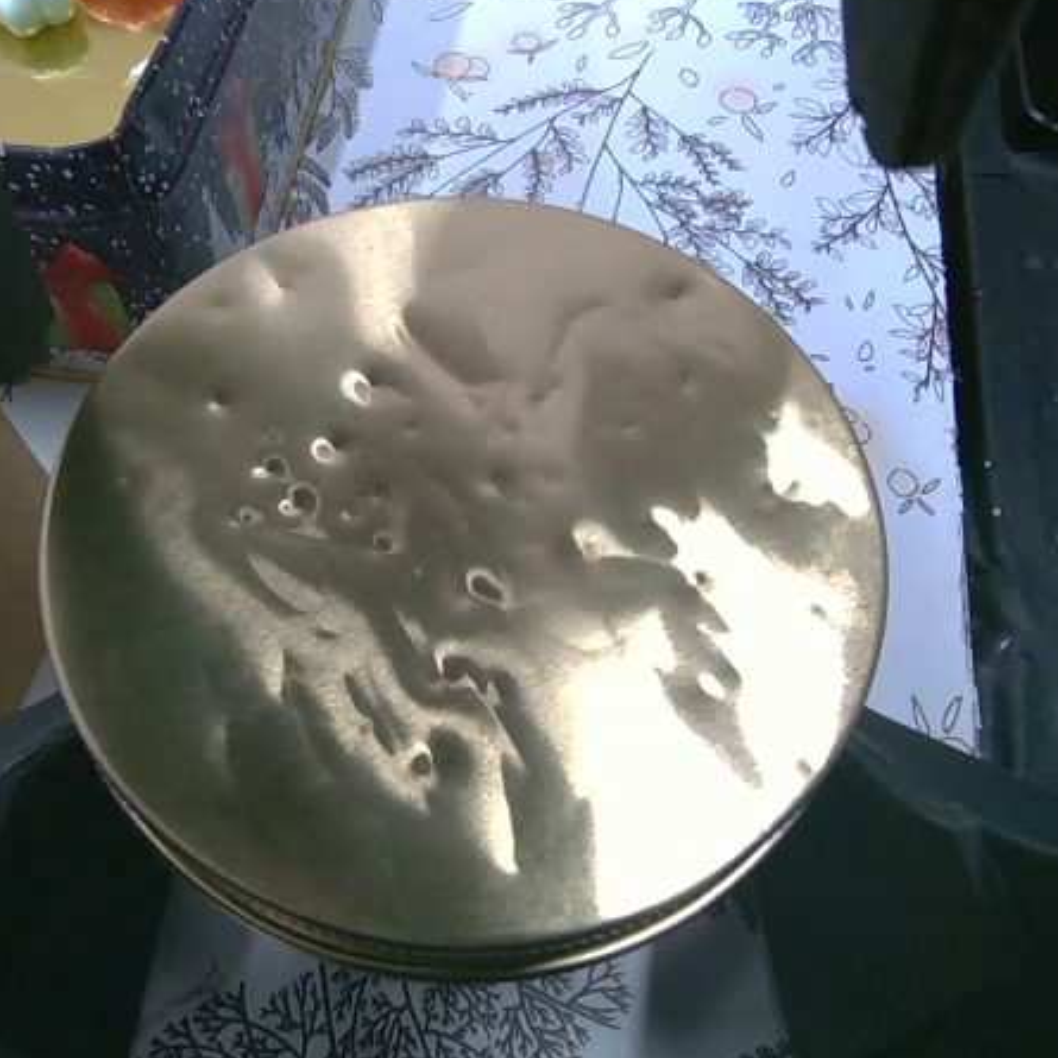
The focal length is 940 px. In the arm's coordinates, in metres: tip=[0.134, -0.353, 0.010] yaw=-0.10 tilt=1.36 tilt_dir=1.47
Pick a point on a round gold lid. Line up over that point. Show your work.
Round gold lid: at (464, 533)
Where the gripper would land: (460, 656)
Gap right in the image ≈ 0.000 m
Gap up in the image ≈ -0.012 m, after correcting for the viewing angle (in raw pixels, the point is above the landing spot)
Image right, in the arm's axes = (cos(yaw), sin(yaw)) = (cos(-0.10), sin(-0.10)) = (0.995, -0.100)
Image up, in the arm's axes = (-sin(yaw), cos(yaw)) = (0.100, 0.995)
Move = gap right × image right + gap up × image up = 0.000 × (0.995, -0.100) + (-0.012) × (0.100, 0.995) = (-0.001, -0.012) m
Goal = tip + move = (0.134, -0.353) + (-0.001, -0.012) = (0.133, -0.365) m
Length of the move = √((-0.001)² + (-0.012)²) = 0.012 m
Lined up before moving (within 0.02 m)? 0.012 < 0.02, so yes
